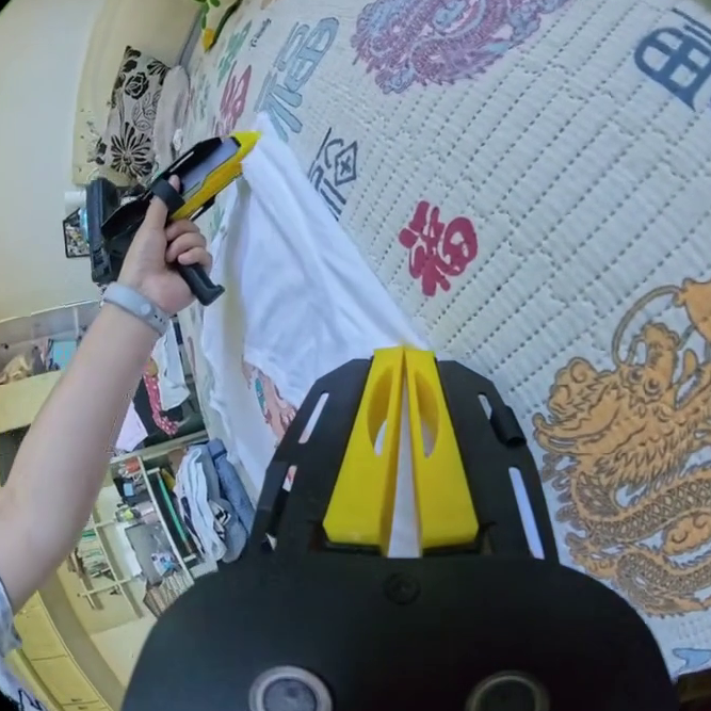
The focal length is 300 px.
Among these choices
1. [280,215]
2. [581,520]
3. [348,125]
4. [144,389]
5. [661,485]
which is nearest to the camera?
[661,485]

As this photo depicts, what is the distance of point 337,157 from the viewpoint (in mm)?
186

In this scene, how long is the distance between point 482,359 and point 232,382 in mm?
454

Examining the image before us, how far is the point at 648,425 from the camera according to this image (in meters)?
0.078

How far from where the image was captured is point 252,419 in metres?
0.450

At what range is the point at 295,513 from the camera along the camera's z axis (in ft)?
0.212

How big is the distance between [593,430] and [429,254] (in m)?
0.116

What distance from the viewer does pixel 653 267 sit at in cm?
6.8

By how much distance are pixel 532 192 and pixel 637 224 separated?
4.5 cm

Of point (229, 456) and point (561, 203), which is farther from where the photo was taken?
point (229, 456)

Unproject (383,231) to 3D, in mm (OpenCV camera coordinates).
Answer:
(15, -73, 168)

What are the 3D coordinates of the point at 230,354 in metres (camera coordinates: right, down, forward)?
(-0.203, -0.002, 0.471)

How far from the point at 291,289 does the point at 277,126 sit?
0.170 metres

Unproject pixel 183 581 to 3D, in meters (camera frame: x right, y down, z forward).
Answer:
(-1.306, 1.571, 1.619)

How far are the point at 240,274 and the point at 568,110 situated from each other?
1.217 feet

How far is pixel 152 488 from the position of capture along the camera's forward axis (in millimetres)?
1917

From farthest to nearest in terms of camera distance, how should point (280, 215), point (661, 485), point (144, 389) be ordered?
point (144, 389) > point (280, 215) > point (661, 485)

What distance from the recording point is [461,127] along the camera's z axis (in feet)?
0.373

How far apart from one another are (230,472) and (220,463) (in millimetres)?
36

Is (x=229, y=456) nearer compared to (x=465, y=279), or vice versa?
(x=465, y=279)

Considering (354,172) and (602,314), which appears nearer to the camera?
(602,314)

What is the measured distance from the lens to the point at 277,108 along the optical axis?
9.63 inches

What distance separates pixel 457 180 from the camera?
0.404 ft
